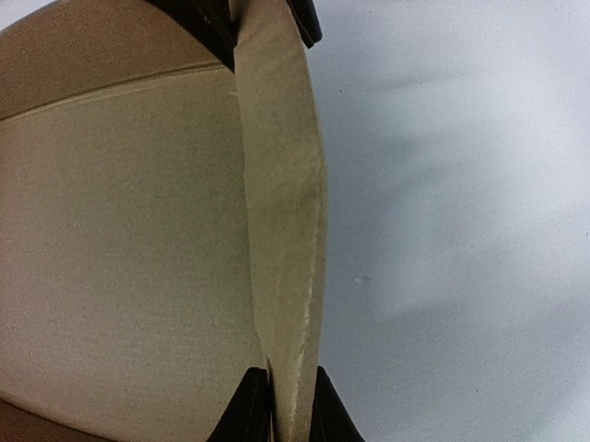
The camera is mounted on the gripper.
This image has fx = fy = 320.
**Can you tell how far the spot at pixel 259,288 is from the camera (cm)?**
11.9 centimetres

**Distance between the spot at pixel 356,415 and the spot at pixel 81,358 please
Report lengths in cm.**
13.1 centimetres

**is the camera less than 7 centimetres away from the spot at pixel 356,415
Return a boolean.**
False

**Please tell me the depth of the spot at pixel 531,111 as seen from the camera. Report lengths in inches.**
4.9 inches

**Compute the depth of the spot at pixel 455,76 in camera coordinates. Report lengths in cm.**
13.0 centimetres

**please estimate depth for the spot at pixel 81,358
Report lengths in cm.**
12.4 centimetres

